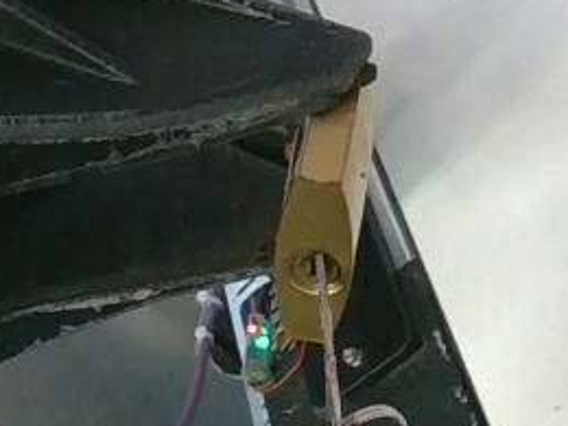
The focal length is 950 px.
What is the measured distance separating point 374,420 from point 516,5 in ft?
0.786

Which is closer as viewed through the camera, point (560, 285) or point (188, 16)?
point (188, 16)

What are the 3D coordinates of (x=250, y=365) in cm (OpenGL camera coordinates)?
(-1.9, -8.9, -54.3)

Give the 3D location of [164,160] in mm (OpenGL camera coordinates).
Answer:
(-19, 8, -161)

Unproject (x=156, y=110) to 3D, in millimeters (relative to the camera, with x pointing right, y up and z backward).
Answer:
(-20, 16, -153)

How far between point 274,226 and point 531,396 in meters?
0.279

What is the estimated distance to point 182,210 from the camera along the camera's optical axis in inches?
6.59

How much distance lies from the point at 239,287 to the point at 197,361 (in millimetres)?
53

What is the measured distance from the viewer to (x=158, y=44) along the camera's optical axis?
163 mm

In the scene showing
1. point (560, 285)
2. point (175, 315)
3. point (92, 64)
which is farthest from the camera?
point (175, 315)

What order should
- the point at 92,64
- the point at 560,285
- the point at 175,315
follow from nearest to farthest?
the point at 92,64
the point at 560,285
the point at 175,315

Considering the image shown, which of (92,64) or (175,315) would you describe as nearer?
(92,64)

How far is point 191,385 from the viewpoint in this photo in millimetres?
583

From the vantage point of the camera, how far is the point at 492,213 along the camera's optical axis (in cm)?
47.5

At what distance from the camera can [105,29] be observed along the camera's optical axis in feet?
0.545

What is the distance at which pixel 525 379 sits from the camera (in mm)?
419

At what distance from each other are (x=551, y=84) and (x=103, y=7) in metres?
0.356

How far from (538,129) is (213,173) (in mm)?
342

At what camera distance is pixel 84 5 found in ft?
0.562

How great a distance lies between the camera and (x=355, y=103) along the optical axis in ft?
0.532

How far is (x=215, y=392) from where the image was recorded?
1.851 feet

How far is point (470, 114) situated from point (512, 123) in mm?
30
